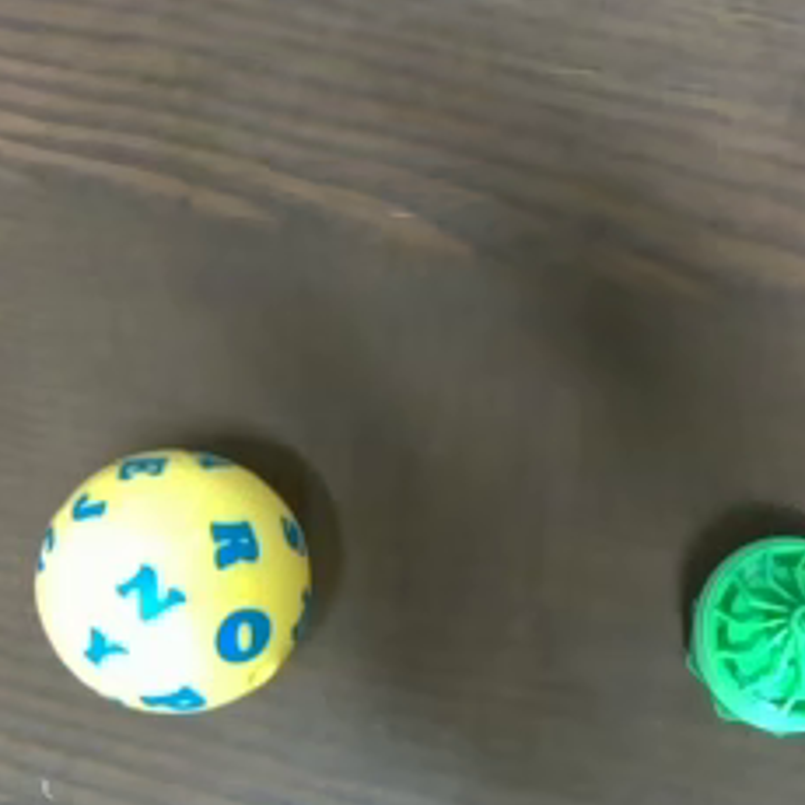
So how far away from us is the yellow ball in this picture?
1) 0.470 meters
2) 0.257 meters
2

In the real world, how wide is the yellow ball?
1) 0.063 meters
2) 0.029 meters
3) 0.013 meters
1

